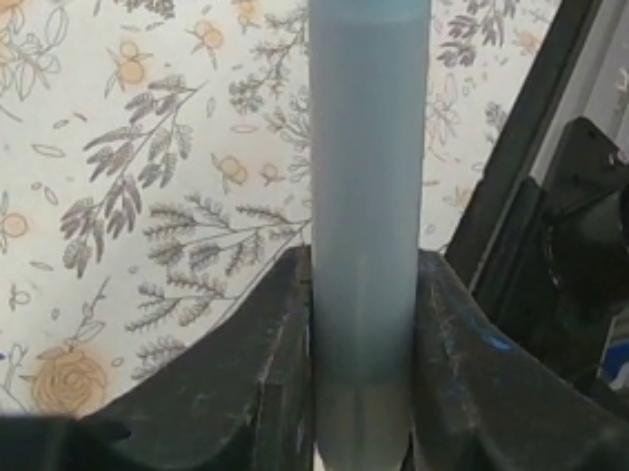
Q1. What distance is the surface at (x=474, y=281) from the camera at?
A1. roughly 448 millimetres

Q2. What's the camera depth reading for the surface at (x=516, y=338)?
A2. roughly 446 millimetres

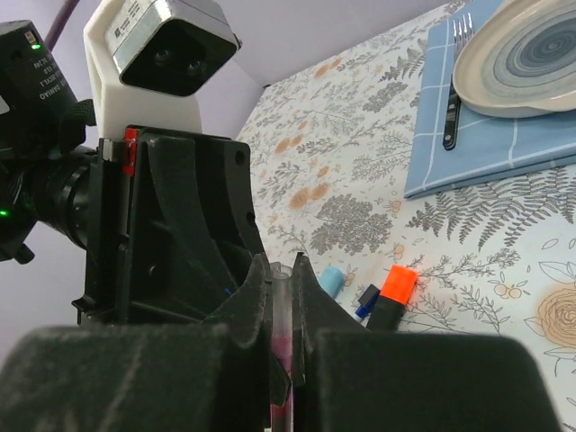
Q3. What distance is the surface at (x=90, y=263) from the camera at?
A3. roughly 161 millimetres

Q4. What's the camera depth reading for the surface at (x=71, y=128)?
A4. roughly 190 millimetres

